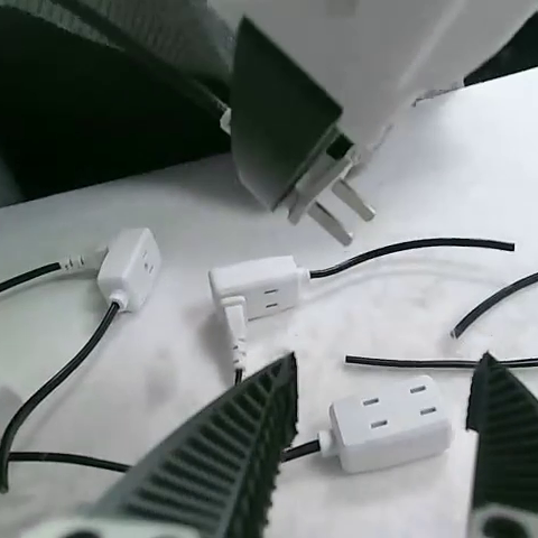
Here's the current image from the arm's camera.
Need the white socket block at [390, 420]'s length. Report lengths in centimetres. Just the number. 5.2
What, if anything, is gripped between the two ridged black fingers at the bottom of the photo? Nothing is gripped between the two ridged black fingers.
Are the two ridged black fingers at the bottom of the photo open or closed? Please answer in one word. Open
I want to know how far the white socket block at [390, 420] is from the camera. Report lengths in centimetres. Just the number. 20.2
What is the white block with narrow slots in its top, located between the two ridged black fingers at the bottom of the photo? It is the electrical outlet end of an extension cord.
